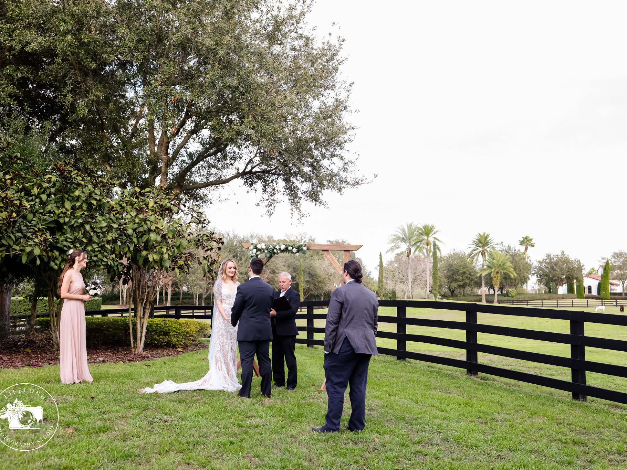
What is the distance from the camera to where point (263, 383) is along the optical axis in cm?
659

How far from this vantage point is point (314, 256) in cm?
5352

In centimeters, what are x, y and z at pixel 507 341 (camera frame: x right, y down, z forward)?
(719, 396, 1738)

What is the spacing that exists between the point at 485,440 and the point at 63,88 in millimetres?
12958

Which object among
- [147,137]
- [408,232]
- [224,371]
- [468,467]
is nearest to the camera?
[468,467]

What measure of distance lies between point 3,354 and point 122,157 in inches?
236

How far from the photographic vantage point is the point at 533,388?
24.3 feet

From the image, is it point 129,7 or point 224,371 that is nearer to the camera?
point 224,371

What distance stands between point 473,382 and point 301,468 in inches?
178

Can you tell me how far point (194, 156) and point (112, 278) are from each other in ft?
23.0

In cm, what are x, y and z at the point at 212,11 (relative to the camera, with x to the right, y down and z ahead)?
(-284, -631, 1343)

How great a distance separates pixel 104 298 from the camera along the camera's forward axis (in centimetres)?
4773

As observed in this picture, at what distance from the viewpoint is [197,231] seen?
11870 mm

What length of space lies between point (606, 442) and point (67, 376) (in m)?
6.80

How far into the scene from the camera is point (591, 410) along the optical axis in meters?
5.95

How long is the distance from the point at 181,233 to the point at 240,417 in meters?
5.98

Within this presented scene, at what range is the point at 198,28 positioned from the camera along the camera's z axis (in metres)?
13.0

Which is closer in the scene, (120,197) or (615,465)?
(615,465)

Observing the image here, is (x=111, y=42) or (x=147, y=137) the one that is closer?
(x=111, y=42)

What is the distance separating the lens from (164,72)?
41.9 ft

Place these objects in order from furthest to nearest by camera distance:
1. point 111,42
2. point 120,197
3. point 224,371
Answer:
point 111,42
point 120,197
point 224,371

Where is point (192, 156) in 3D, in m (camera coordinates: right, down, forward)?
(-4.19, -2.74, 16.62)

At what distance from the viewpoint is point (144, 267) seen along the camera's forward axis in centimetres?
1138
